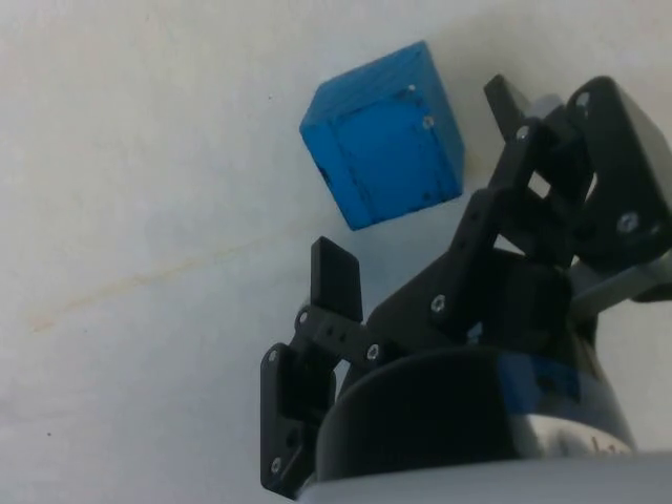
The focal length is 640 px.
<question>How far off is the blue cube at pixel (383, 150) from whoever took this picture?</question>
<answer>Roughly 23.9 cm</answer>
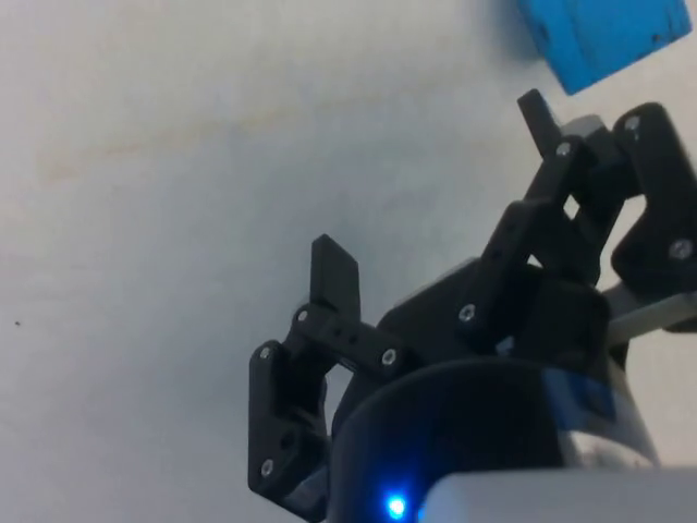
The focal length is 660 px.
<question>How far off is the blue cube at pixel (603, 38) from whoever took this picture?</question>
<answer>Roughly 24.7 cm</answer>
